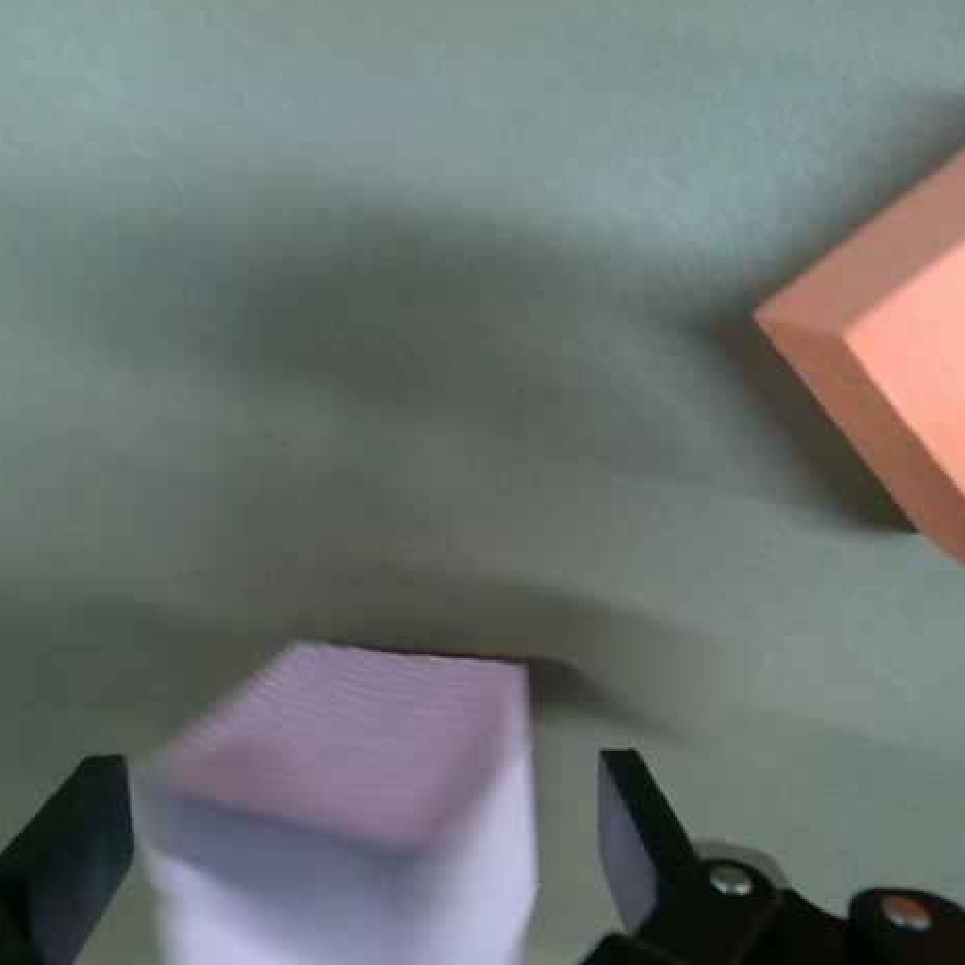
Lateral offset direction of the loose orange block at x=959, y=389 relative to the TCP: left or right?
right
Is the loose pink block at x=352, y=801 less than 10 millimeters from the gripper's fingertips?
no
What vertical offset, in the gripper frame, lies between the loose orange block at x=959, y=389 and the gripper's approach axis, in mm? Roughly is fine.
up 77 millimeters
